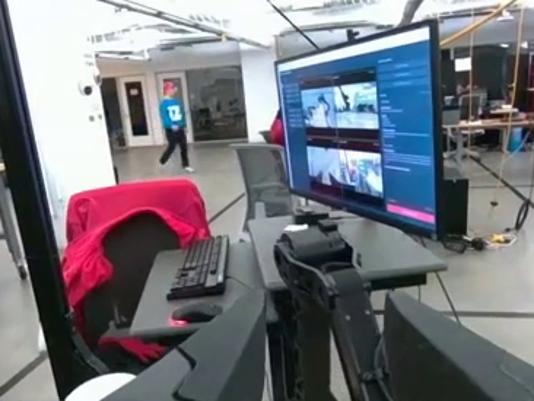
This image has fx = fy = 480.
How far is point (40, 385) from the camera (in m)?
2.466
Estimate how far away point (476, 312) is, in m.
2.890
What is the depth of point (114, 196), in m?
1.676
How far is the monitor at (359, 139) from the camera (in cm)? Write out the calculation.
Real size ≈ 40.3 cm
Opposite edges: (356, 41), (363, 214)
Apparent size = √((363 − 356)² + (214 − 41)²) = 173 px
Depth = focal length × real size ÷ apparent size = 480 × 40.3 ÷ 173 = 111.8 cm
